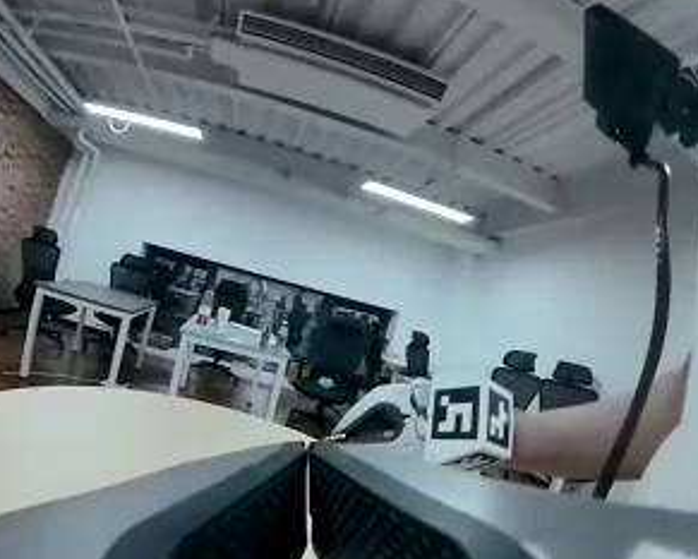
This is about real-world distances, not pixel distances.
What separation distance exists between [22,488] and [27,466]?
0.054 meters

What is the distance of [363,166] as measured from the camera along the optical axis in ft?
10.229

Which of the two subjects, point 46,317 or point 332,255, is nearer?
point 46,317

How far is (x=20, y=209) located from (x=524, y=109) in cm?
384.0

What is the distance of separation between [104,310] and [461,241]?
9.497 feet

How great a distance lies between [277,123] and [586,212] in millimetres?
2359

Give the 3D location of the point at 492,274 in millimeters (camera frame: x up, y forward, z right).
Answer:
(41, 3116, 1266)

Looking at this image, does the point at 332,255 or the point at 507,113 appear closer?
the point at 507,113

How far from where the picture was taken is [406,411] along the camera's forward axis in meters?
0.319

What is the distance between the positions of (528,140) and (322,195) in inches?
68.13

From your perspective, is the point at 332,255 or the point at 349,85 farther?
the point at 332,255

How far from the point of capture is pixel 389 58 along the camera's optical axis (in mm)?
1522

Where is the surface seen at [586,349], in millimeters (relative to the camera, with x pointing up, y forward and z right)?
(-441, 2104, 1512)

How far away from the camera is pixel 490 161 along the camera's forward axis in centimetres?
231.1

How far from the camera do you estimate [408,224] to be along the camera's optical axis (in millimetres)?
3246

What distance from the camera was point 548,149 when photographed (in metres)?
2.150

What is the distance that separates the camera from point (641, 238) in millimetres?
1897

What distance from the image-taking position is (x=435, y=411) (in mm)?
284

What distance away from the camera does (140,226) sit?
3.145 metres

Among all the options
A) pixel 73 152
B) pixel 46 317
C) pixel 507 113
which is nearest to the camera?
pixel 507 113

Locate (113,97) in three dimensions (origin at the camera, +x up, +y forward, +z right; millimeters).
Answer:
(1587, 2571, -2002)

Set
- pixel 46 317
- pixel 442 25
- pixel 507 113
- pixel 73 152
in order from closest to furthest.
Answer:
pixel 442 25 → pixel 507 113 → pixel 46 317 → pixel 73 152

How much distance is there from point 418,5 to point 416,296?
8.402 ft
